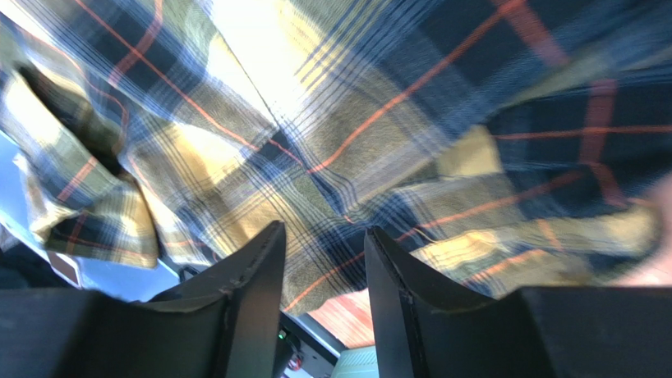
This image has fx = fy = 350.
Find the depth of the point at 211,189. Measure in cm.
It's roughly 24.9 centimeters from the lens.
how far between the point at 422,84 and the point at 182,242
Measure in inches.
Roughly 11.7 inches in a straight line.
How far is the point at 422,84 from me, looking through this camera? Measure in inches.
Somewhere near 5.8 inches.
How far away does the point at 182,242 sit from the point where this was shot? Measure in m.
Roughly 0.352 meters.
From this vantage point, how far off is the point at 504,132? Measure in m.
0.155 meters or so.
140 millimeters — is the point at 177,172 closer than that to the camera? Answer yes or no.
no
